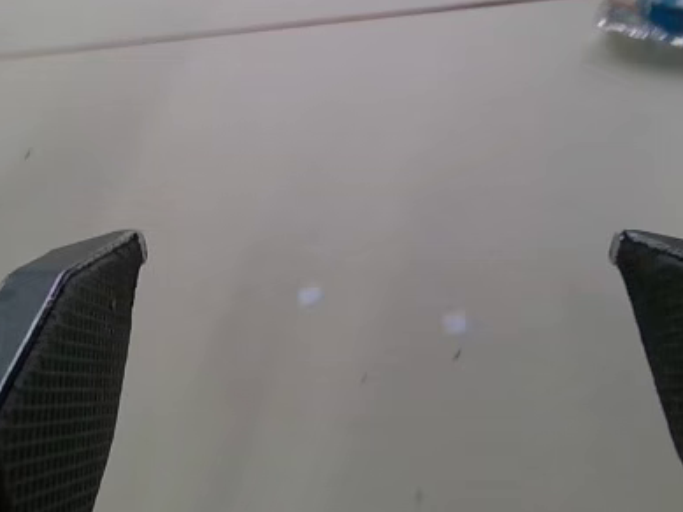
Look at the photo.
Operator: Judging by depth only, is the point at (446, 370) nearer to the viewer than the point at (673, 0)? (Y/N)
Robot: Y
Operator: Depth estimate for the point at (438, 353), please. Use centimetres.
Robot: 14.9 centimetres
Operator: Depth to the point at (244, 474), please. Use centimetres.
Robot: 14.4 centimetres
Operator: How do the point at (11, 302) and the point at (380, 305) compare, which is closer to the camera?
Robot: The point at (11, 302)
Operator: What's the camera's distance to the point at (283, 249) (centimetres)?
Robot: 17.9 centimetres
